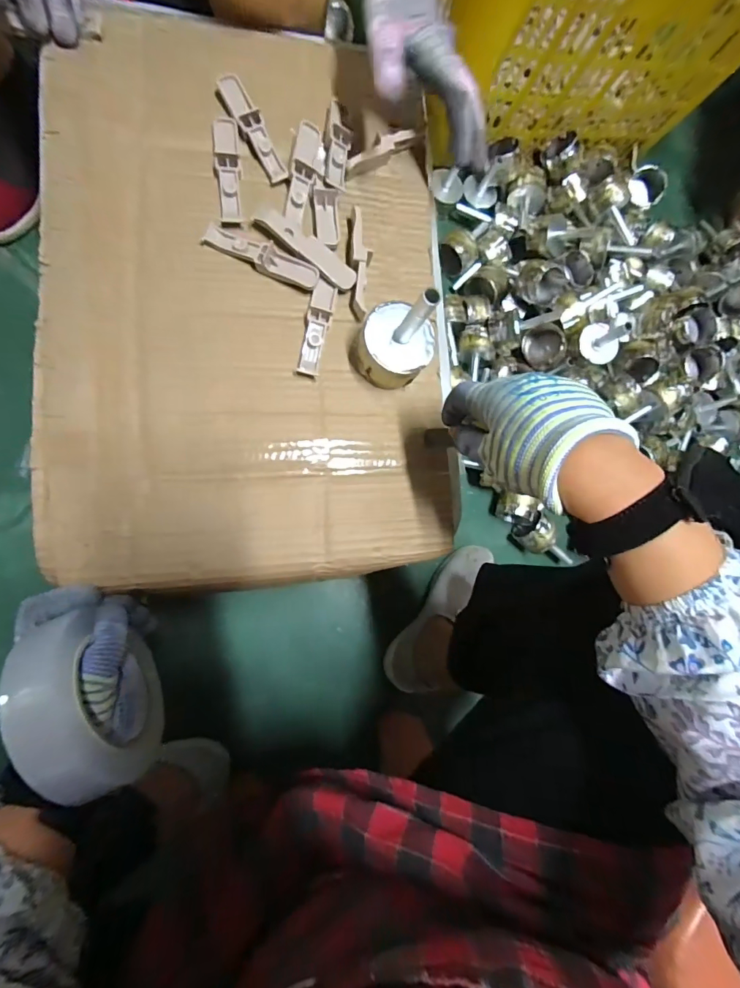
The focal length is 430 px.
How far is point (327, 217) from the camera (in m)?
0.383
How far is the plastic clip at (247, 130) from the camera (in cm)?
38.2
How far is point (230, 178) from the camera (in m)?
0.370
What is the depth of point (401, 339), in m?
0.314
